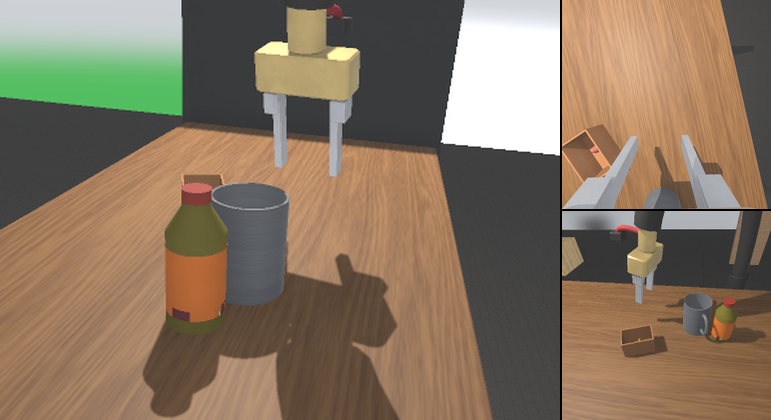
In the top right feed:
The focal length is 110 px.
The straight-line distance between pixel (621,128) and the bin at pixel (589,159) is ninety-five millimetres.
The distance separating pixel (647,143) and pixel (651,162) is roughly forty-nine millimetres.
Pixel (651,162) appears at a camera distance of two hundred seventy-two millimetres.
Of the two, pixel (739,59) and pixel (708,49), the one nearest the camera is pixel (708,49).
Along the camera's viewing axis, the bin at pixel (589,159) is two hundred forty-nine millimetres out.
